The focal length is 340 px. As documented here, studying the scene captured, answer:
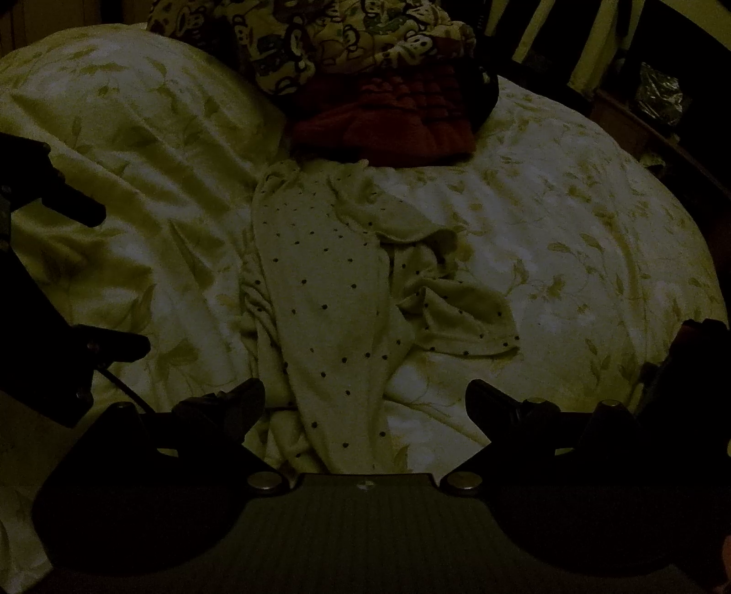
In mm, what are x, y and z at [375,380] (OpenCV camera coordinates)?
(7, 60, 275)

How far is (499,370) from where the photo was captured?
0.975ft

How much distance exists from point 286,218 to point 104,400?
0.266 meters

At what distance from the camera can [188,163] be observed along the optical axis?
0.939 feet

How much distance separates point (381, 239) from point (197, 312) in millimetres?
190

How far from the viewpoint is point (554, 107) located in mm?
717

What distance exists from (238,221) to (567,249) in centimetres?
40.3

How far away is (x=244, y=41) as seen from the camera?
0.343m

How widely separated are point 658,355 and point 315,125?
57.9cm

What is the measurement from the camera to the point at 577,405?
280 mm

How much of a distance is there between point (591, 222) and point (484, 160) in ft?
0.713

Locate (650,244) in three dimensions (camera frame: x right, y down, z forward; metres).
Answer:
(0.496, -0.109, 0.445)

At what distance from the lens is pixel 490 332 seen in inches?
12.41

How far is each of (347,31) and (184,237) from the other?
40.6 centimetres

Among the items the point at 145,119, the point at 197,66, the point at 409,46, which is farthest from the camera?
the point at 409,46

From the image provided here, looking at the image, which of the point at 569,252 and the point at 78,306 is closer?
the point at 78,306

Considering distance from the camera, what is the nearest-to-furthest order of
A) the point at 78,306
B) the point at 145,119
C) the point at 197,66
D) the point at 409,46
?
the point at 78,306 → the point at 145,119 → the point at 197,66 → the point at 409,46

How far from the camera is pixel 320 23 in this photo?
0.379m

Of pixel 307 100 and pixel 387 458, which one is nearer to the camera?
pixel 387 458

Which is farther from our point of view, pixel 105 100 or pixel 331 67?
pixel 331 67

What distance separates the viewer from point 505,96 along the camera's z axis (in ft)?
2.331

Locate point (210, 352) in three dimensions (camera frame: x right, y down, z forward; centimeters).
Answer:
(-11.8, 3.5, 23.9)

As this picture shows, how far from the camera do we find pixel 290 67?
0.381 metres
